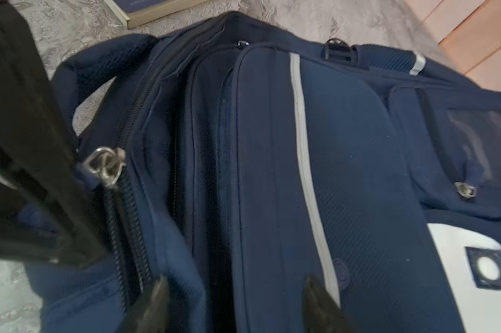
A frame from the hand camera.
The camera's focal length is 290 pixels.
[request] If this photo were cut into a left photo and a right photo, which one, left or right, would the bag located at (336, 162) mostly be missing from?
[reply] left
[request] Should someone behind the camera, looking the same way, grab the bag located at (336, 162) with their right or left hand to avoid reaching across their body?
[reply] right
